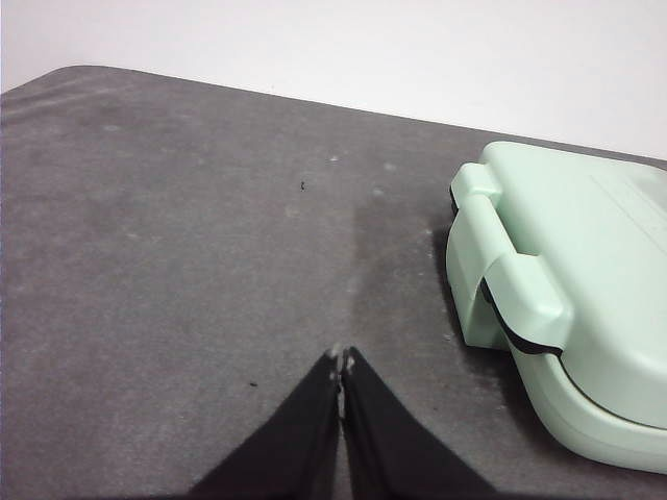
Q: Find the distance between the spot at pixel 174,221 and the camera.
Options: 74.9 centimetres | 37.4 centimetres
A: 37.4 centimetres
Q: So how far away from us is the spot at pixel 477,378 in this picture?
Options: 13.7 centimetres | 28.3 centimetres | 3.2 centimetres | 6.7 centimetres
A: 28.3 centimetres
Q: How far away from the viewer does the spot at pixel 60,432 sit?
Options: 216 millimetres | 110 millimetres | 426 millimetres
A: 216 millimetres
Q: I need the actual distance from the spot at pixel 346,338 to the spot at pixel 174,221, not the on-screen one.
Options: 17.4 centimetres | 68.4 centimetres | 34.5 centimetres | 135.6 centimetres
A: 17.4 centimetres
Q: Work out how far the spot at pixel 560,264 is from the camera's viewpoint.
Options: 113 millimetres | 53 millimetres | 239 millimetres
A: 239 millimetres
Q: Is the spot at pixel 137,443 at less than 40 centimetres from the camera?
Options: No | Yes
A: Yes
